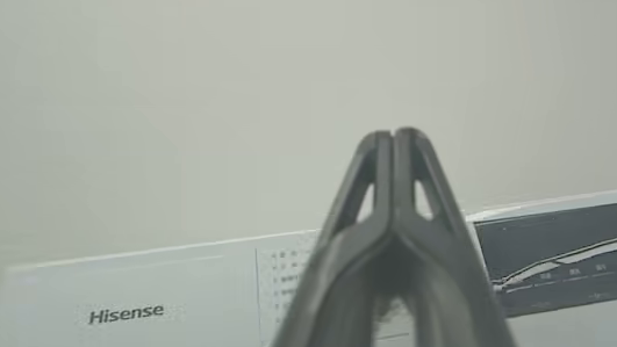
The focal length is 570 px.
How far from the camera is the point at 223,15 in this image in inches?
44.88

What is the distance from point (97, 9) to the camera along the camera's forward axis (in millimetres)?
1129

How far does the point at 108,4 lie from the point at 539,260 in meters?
0.951

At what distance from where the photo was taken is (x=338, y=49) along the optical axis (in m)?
1.122

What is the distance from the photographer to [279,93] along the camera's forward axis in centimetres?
107.7

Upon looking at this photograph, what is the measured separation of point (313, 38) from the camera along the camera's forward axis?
3.719ft

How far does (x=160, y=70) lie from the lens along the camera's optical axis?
43.11 inches

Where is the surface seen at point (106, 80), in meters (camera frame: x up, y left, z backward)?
(0.170, 0.359, -1.088)

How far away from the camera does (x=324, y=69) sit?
3.609 ft

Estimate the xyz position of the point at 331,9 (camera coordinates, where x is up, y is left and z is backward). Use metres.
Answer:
(0.335, -0.044, -1.157)

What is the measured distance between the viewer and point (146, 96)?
3.519ft

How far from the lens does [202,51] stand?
1.112 m

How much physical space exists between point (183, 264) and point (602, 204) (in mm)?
382

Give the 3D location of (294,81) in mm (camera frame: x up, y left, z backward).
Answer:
(173, 27, -1085)
